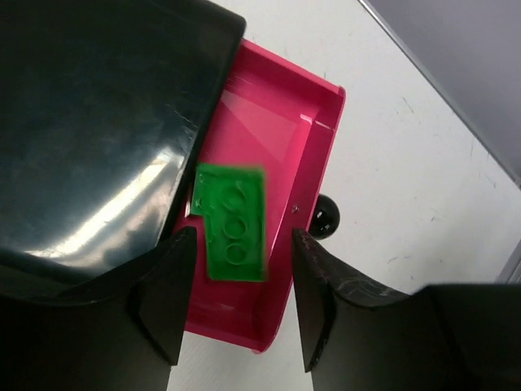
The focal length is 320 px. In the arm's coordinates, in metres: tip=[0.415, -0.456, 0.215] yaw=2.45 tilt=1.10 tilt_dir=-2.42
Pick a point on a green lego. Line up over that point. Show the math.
Green lego: at (229, 197)
Where the gripper would land: (227, 239)
Gap right in the image ≈ 0.001 m
Gap up in the image ≈ 0.024 m
Image right, in the arm's axes = (cos(yaw), sin(yaw)) = (cos(2.45), sin(2.45)) = (-0.770, 0.638)
Image up, in the arm's axes = (-sin(yaw), cos(yaw)) = (-0.638, -0.770)
Move = gap right · image right + gap up · image up = 0.001 · (-0.770, 0.638) + 0.024 · (-0.638, -0.770) = (-0.016, -0.018) m
New position = tip + move = (0.415, -0.456) + (-0.016, -0.018) = (0.399, -0.474) m
Length of the move = √((-0.016)² + (-0.018)²) = 0.024 m
Lined up to begin with (within 0.02 m)? 0.024 ≥ 0.02, so no
